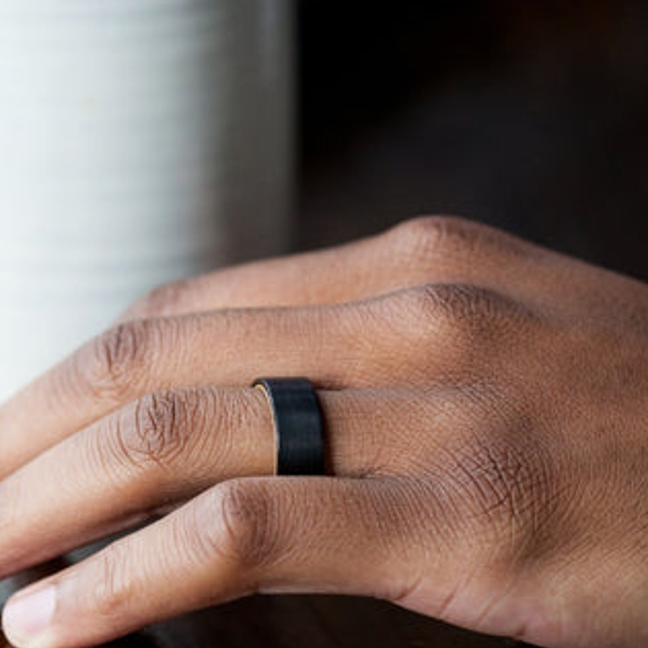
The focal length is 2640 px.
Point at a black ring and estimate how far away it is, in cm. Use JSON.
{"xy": [295, 424], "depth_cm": 48.8}
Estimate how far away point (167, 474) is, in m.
0.48
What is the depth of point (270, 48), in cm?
55.3
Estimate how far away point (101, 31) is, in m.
0.52
